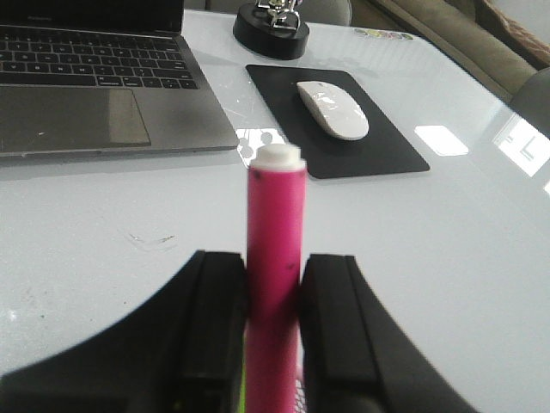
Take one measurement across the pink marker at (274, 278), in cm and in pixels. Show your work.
Real size ≈ 1.3 cm
Opposite edges: (248, 277), (298, 279)
Apparent size = sqrt((298 - 248)^2 + (279 - 277)^2) = 50 px
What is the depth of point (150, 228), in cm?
31.4
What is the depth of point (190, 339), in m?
0.079
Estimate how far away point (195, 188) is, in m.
0.356
